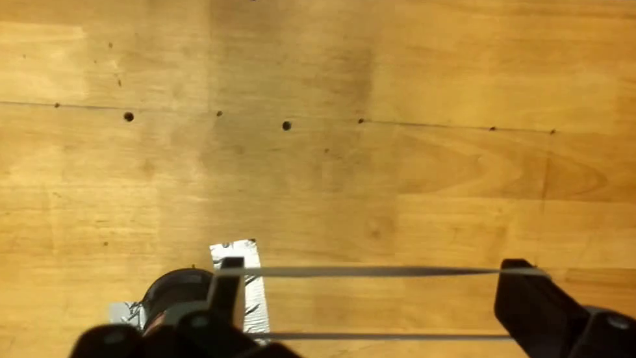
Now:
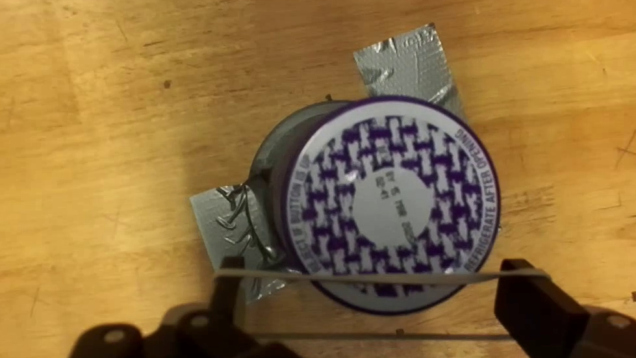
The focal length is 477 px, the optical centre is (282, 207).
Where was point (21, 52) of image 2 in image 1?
[25, 212]
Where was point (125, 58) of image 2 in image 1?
[84, 226]
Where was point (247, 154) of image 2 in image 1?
[144, 287]
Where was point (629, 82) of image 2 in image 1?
[349, 285]
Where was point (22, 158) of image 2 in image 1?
[16, 268]
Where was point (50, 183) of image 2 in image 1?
[31, 283]
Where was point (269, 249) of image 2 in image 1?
hidden
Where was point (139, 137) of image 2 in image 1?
[85, 268]
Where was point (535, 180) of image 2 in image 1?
[294, 325]
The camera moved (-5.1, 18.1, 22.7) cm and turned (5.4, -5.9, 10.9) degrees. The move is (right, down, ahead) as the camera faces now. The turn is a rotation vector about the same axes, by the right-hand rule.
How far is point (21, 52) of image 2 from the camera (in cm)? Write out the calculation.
Same point in image 1: (25, 212)
Lens distortion: small
With the camera's turn undone = (25, 212) rotated by (-5.4, 5.9, -10.9) degrees = (92, 298)
Parallax in y = 298 − 52 = 246 px
Pixels from centre = 298 − 207 = 91 px
Depth = (focal length × move down − pixels from centre × move ahead) ÷ parallax = (477 × 18.1 − 91 × 22.7) ÷ 246 = (8633.7 − 2065.7) ÷ 246 = 6568 ÷ 246 = 26.7 cm
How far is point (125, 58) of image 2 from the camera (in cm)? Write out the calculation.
Same point in image 1: (84, 226)
Lens distortion: small
With the camera's turn undone = (84, 226) rotated by (-5.4, 5.9, -10.9) degrees = (148, 301)
Parallax in y = 301 − 58 = 243 px
Pixels from centre = 301 − 207 = 94 px
Depth = (focal length × move down − pixels from centre × move ahead) ÷ parallax = (477 × 18.1 − 94 × 22.7) ÷ 243 = (8633.7 − 2133.8) ÷ 243 = 6499.9 ÷ 243 = 26.7 cm
